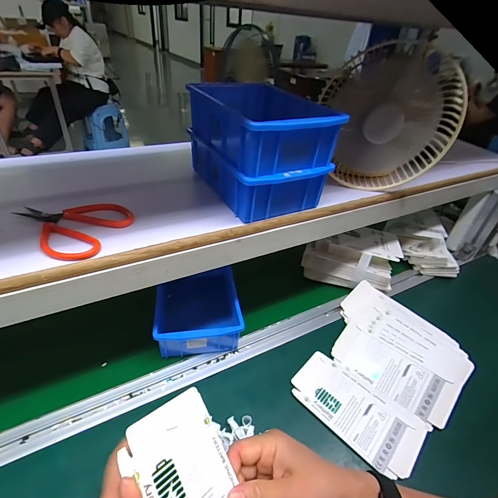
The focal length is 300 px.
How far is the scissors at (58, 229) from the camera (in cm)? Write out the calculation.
Edges: (16, 215), (129, 210)
True size across the view ≈ 12.6 cm
Size in pixels = sqrt((129 - 16)^2 + (215 - 210)^2) = 113 px
Distance = focal length * true size / size in pixels = 300 * 12.6 / 113 = 33.5 cm
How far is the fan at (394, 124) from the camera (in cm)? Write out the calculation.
Edges: (393, 40), (393, 187)
True size across the view ≈ 22.6 cm
Size in pixels = 187 - 40 = 147 px
Distance = focal length * true size / size in pixels = 300 * 22.6 / 147 = 46.1 cm
